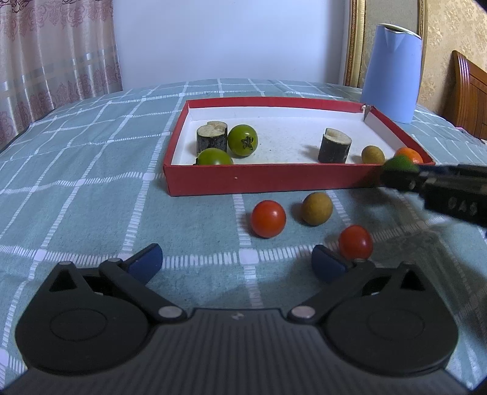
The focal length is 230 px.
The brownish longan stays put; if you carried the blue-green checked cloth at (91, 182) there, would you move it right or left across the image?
right
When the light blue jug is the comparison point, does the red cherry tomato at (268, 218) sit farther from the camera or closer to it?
closer
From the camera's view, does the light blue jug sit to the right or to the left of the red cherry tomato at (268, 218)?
right
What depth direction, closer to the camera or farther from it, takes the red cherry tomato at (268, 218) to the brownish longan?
farther
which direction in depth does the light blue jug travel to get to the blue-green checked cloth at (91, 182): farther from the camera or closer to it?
closer
